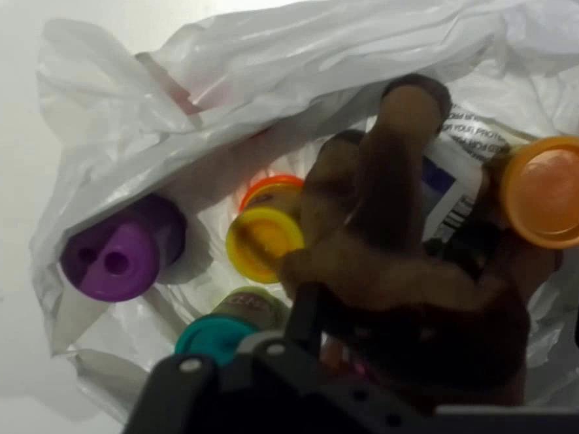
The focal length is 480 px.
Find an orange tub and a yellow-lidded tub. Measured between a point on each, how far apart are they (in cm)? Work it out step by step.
Orange tub: pixel (557, 192), depth ≈ 21.5 cm
Yellow-lidded tub: pixel (265, 244), depth ≈ 22.3 cm
Offset across the image ≈ 13.5 cm
Depth offset = 22.3 - 21.5 = 0.8 cm
Total distance = √(offset across the image² + depth offset²) = √(13.5² + 0.8²) = 13.5 cm
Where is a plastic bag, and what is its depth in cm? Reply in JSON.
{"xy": [346, 50], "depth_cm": 19.6}
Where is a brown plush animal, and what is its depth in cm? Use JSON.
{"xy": [391, 272], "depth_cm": 15.8}
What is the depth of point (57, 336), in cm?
23.0
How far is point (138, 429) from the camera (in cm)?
8.8
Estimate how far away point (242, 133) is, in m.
0.189
